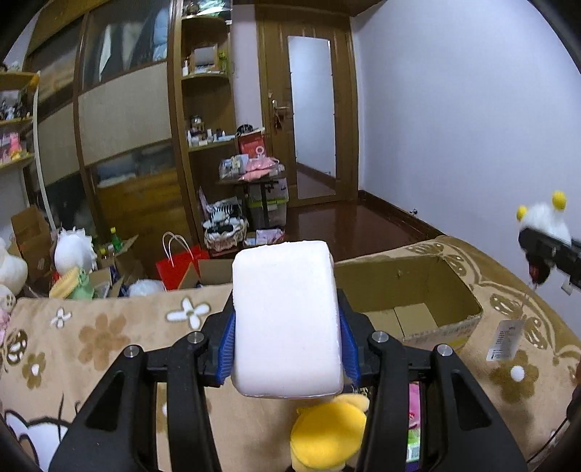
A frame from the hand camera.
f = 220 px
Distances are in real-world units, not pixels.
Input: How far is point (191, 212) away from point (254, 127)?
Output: 89.8 centimetres
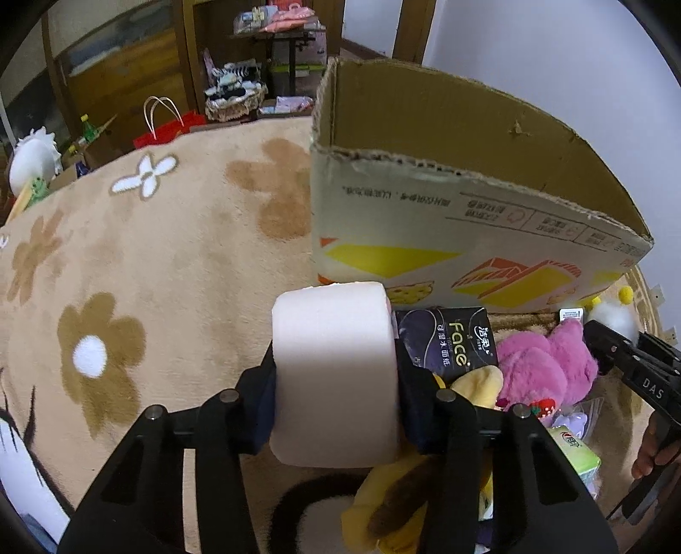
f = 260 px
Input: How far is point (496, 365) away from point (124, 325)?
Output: 24.9 centimetres
